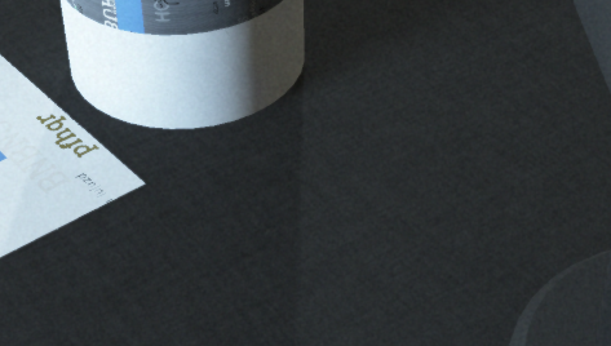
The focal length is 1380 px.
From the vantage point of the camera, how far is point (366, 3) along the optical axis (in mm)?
544

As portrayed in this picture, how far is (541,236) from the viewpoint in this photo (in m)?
0.439

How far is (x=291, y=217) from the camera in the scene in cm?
44.8

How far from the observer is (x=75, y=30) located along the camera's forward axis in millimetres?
479

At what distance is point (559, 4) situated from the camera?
541 mm
